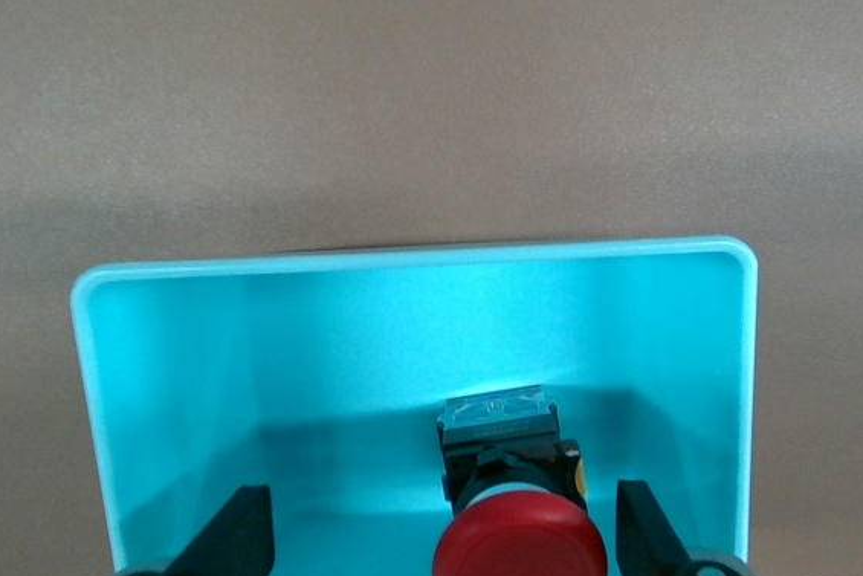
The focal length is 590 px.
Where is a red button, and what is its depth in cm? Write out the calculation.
Pixel: (518, 566)
Opposite edges: (434, 562), (605, 562)
Apparent span = 605 - 434 = 171 px
Physical span ≈ 3.6 cm
Depth = focal length · physical span / apparent span = 590 · 3.6 / 171 = 12.4 cm
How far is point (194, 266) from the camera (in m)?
0.123
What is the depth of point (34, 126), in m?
0.181
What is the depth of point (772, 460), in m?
0.208
